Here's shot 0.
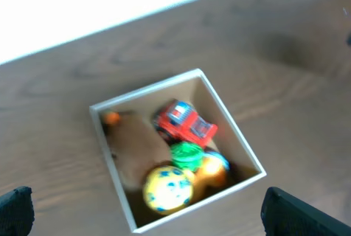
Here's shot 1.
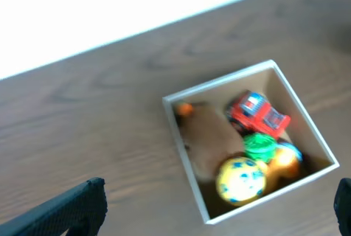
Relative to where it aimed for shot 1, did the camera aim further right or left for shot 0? right
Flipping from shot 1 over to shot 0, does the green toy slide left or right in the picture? left
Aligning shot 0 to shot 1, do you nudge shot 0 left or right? right
